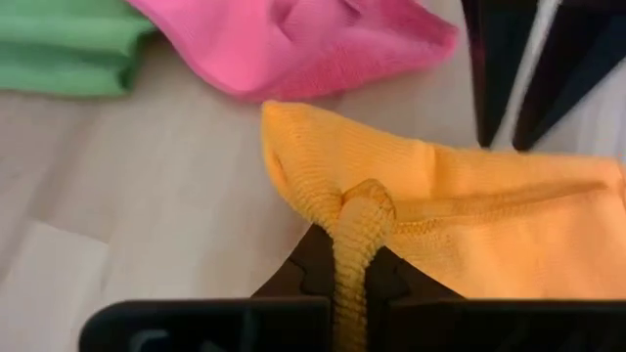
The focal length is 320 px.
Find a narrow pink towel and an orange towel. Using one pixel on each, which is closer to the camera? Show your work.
Narrow pink towel: at (277, 49), depth ≈ 17.7 cm
Orange towel: at (505, 220), depth ≈ 15.7 cm
Depths: 15.7 < 17.7
Closer to the camera: orange towel
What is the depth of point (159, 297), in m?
0.157
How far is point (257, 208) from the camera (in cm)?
16.7
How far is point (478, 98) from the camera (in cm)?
11.7
